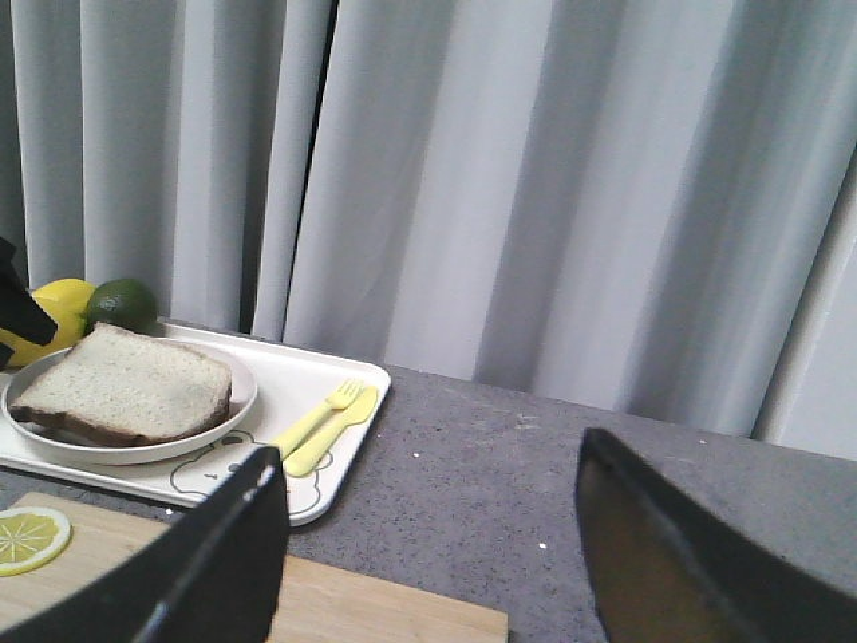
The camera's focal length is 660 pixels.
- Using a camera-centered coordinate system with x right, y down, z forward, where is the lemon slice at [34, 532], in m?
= (-0.237, 0.138, 0.404)
